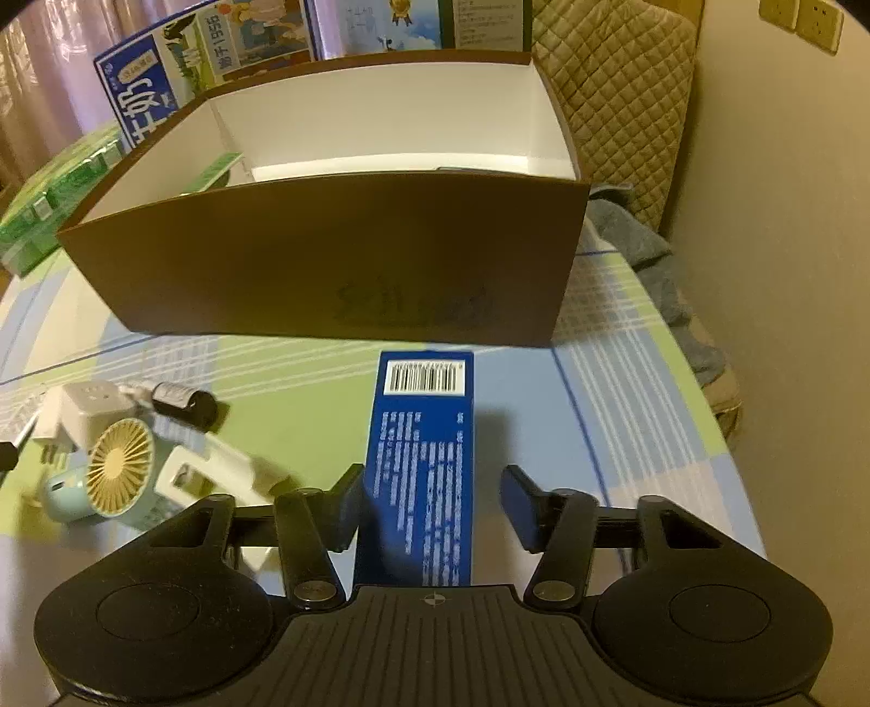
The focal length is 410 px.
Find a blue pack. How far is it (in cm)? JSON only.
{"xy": [415, 528], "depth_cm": 11.3}
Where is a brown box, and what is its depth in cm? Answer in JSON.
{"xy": [415, 202], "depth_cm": 16.4}
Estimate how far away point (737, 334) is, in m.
0.65
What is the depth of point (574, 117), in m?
0.55
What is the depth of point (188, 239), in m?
0.19
